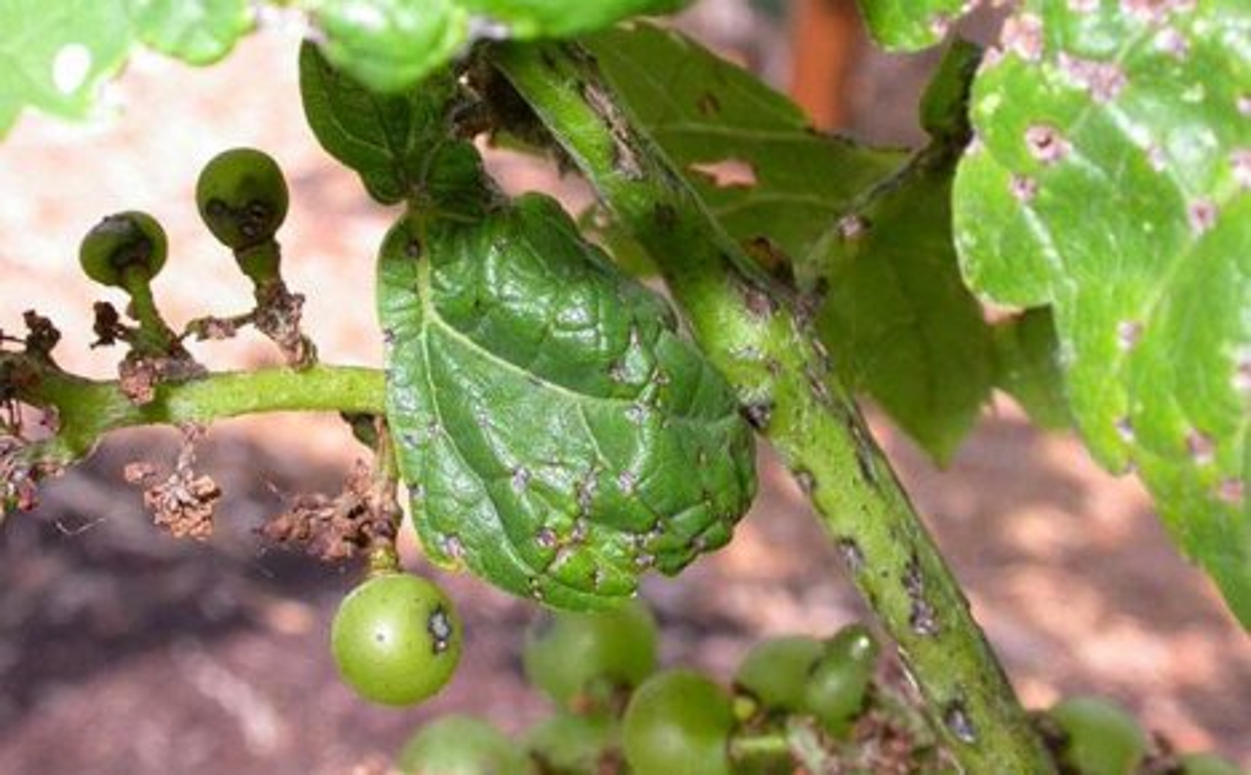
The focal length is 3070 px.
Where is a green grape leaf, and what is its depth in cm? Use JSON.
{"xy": [813, 212], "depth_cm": 28.8}
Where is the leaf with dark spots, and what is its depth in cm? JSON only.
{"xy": [551, 410], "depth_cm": 21.7}
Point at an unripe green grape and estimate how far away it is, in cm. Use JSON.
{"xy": [396, 640], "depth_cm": 21.5}
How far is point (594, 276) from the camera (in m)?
0.218
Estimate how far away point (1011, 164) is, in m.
0.208
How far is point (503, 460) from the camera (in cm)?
21.7
